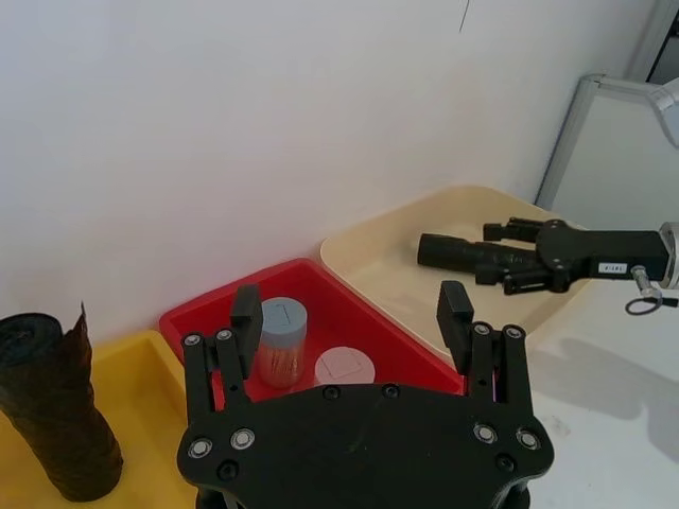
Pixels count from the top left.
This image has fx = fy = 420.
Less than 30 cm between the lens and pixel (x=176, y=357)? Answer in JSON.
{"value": false}
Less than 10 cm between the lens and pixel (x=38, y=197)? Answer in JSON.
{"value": false}
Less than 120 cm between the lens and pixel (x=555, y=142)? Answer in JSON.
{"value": true}
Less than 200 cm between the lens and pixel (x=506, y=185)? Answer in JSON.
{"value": true}
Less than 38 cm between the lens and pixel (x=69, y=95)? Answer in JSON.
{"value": true}
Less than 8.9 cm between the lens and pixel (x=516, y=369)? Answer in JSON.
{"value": false}
